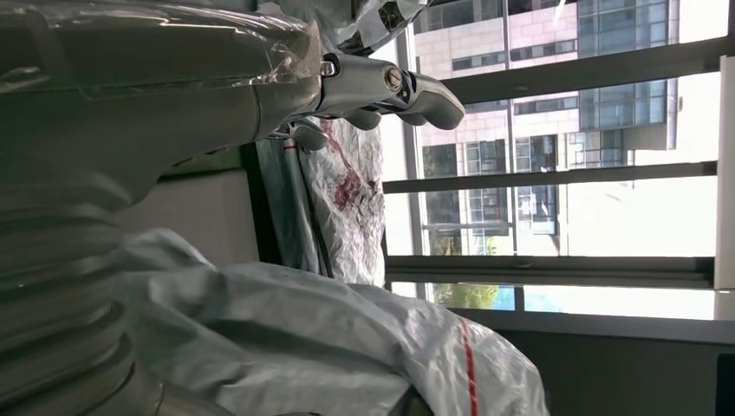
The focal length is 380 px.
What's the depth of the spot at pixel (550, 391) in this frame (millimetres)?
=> 248
